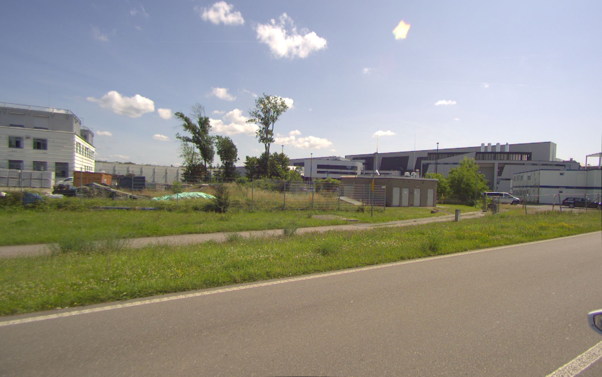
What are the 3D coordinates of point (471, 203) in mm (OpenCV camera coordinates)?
(25319, 1843, 46377)

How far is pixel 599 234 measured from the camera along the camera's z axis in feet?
37.4

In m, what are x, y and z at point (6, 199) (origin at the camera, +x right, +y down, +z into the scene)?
(-15.14, 0.41, 15.73)

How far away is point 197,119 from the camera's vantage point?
71.3 m

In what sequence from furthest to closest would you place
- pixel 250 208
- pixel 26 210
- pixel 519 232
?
1. pixel 250 208
2. pixel 26 210
3. pixel 519 232

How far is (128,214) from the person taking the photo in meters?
16.8

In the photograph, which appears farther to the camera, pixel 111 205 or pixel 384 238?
pixel 111 205

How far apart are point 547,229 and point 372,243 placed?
27.5ft

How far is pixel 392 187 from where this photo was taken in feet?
115

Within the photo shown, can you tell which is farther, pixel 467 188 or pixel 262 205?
pixel 467 188

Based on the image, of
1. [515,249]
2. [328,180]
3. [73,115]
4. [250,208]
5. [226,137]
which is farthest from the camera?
[226,137]

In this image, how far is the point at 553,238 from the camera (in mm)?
10165

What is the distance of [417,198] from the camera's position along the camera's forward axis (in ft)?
122

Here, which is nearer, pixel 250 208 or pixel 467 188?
pixel 250 208

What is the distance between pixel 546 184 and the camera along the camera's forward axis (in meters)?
51.4

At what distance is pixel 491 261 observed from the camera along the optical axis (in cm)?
676

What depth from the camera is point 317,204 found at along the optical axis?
25.0 m

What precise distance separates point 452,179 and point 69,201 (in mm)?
47893

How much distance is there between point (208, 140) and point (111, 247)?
66.2 meters

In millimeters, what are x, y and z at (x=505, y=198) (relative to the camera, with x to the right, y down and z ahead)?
(32510, 1132, 49551)

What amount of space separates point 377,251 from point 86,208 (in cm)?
1730

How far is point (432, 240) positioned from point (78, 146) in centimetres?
7019

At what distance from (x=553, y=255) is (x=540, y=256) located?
0.45m
